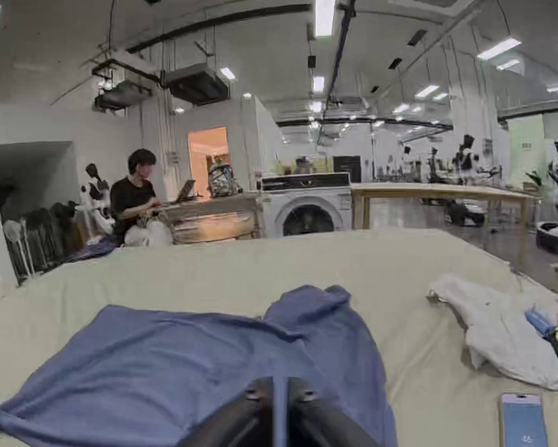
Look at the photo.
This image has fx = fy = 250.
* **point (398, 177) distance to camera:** 783 centimeters.
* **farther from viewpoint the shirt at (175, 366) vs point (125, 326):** Point (125, 326).
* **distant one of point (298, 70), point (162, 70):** Point (298, 70).
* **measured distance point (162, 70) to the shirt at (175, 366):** 696 centimeters.
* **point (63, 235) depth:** 385 centimeters.
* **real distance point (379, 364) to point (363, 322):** 11 centimeters.
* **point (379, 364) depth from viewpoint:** 31 centimeters.
